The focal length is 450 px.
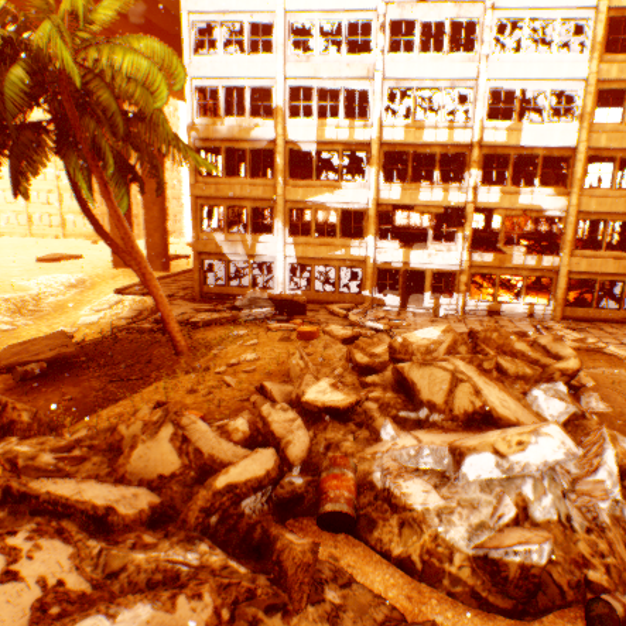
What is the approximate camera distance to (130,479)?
6196mm

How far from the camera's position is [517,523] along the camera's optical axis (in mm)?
5766

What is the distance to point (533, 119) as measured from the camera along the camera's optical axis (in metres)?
31.1

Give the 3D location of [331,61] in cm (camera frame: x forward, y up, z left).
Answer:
(2276, 1256, -104)

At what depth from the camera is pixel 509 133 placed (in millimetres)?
21542

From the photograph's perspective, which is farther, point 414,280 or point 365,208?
point 414,280

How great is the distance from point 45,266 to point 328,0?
29.4 metres

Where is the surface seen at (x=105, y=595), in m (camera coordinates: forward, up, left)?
(4.43, -2.67, 1.93)

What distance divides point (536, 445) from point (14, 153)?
16027 millimetres

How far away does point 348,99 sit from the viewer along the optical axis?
1099 inches

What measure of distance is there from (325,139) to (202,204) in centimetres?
772

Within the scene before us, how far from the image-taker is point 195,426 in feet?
23.4

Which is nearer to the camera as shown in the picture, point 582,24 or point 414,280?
point 582,24

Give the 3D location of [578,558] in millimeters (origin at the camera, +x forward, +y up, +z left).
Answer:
(5827, -3358, -3642)

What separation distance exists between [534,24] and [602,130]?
22.5ft

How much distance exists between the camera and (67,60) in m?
12.3

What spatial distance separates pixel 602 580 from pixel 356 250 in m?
20.1

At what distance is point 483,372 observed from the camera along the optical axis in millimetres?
9838

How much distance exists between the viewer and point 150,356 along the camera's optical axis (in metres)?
16.8

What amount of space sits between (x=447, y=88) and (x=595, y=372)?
15.3m

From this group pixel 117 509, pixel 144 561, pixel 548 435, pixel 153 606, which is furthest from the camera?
pixel 548 435

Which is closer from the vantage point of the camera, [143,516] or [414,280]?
[143,516]

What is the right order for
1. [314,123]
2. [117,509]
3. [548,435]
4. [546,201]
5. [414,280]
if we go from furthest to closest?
[414,280]
[314,123]
[546,201]
[548,435]
[117,509]
